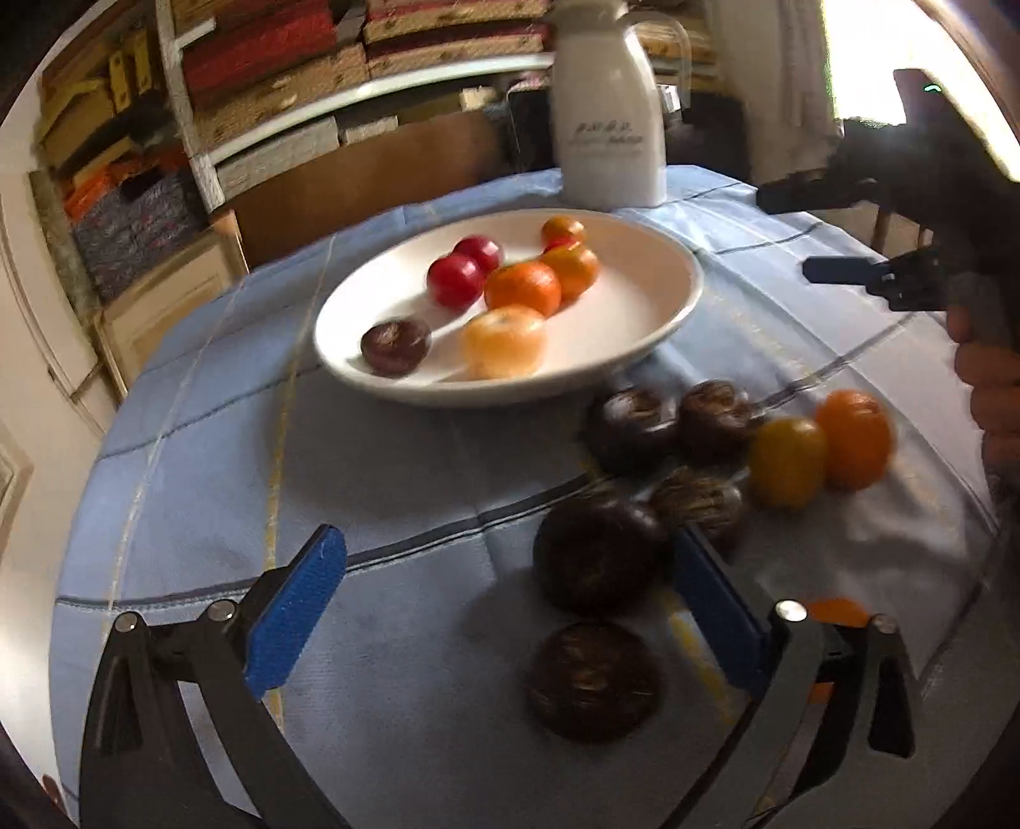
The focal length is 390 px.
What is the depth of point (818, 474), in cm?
11.3
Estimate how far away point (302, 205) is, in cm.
90.4
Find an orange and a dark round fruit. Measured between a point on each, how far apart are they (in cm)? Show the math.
Orange: at (526, 283), depth ≈ 21.0 cm
Dark round fruit: at (597, 683), depth ≈ 8.8 cm
Offset in the image plane ≈ 15.0 cm
Depth offset = 21.0 − 8.8 = 12.2 cm
Distance = √(offset in the image plane² + depth offset²) = √(15.0² + 12.2²) = 19.3 cm
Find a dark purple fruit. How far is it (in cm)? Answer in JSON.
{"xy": [600, 548], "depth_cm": 11.1}
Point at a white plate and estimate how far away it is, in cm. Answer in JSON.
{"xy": [649, 283], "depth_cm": 24.9}
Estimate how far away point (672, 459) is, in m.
0.159
